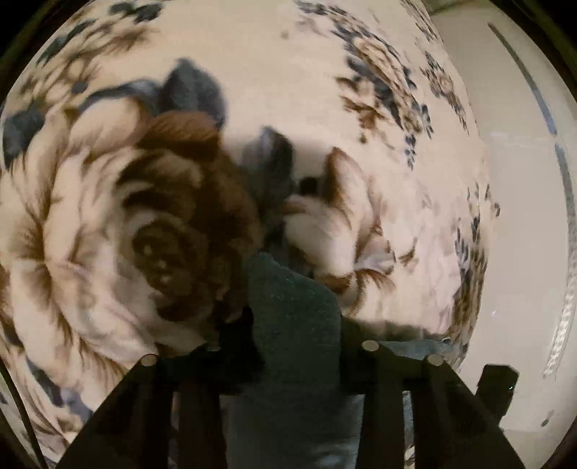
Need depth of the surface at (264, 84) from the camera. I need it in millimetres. 135 mm
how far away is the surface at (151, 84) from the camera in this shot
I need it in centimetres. 9.6 cm
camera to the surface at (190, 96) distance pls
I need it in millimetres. 111 mm
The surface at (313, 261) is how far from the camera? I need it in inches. 5.6 in
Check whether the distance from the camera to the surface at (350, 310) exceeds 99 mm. Yes
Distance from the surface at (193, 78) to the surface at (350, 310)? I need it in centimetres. 20.6 cm
